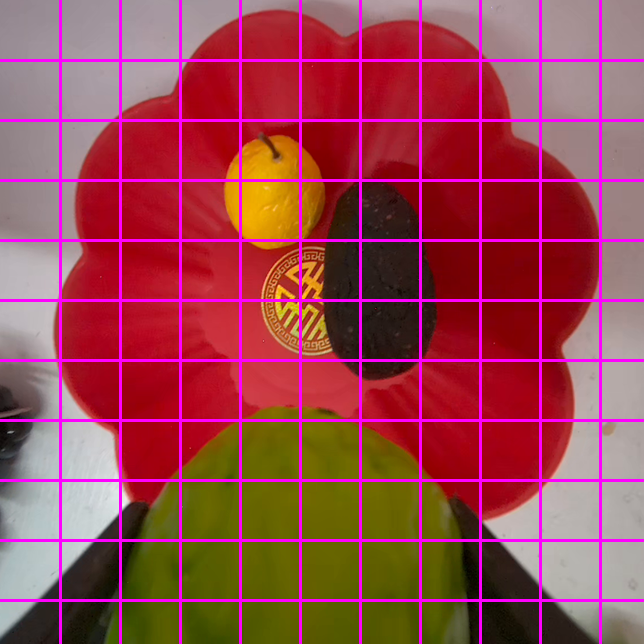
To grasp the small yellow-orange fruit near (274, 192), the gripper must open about 49 mm.
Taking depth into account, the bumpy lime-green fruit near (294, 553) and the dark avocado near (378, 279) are 120 mm apart.
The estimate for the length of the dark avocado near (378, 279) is 88 mm.
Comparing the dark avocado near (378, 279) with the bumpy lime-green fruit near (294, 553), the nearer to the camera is the bumpy lime-green fruit.
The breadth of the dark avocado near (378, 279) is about 50 mm.
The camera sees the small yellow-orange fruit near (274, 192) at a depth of 176 mm.
